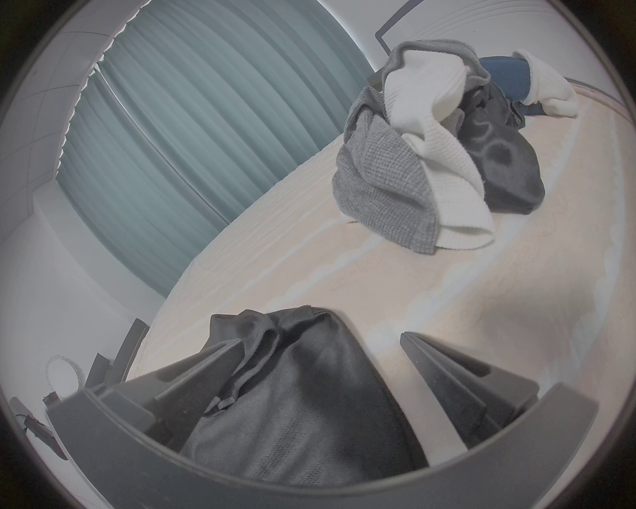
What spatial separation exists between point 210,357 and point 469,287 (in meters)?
0.137

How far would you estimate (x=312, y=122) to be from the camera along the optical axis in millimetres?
1065

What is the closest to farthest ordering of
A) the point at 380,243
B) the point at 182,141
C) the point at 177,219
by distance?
1. the point at 380,243
2. the point at 182,141
3. the point at 177,219

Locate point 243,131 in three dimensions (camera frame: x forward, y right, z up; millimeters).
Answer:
(1019, -535, 891)

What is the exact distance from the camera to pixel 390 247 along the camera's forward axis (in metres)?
0.134

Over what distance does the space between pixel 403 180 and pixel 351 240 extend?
8.2 centimetres

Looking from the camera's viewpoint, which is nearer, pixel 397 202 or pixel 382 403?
pixel 382 403

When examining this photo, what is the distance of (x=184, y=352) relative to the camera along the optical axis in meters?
0.230

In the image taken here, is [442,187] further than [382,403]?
Yes

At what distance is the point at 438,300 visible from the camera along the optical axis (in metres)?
0.084

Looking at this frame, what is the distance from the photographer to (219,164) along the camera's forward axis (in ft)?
3.684

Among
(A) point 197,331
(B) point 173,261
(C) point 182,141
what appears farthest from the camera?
(B) point 173,261

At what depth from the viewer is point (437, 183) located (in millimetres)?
94

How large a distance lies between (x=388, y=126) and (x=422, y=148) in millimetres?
44

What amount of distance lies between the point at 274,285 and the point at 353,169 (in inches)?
5.98

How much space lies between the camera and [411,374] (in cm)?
6.8

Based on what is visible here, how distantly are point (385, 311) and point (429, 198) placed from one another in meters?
0.075

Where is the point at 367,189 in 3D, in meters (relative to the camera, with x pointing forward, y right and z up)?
(0.136, 0.042, 0.055)

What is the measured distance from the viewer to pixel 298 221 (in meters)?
0.292

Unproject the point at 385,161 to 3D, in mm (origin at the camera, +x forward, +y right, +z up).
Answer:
(110, 49, 67)

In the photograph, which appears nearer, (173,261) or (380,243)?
(380,243)

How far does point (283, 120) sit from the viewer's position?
1.028 m
